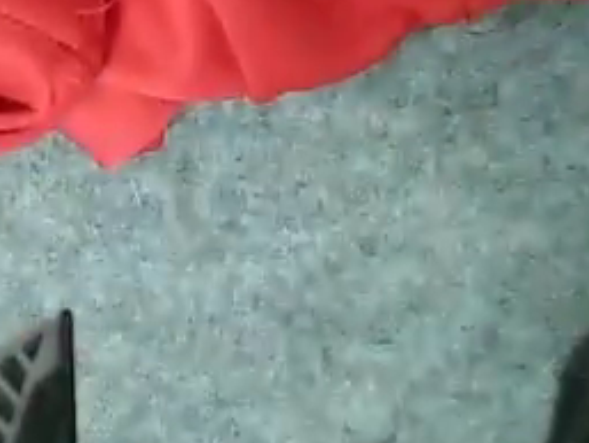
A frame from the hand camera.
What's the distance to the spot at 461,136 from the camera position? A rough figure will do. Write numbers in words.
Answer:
twenty-two centimetres
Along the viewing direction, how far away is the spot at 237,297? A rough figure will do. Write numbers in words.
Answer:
twenty-three centimetres
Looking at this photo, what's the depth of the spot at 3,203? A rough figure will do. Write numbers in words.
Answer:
twenty-one centimetres
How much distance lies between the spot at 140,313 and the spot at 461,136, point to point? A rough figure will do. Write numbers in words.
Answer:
eight centimetres
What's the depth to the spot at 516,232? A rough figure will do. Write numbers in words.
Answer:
twenty-three centimetres
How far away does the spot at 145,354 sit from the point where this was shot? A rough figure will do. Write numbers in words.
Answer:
twenty-three centimetres
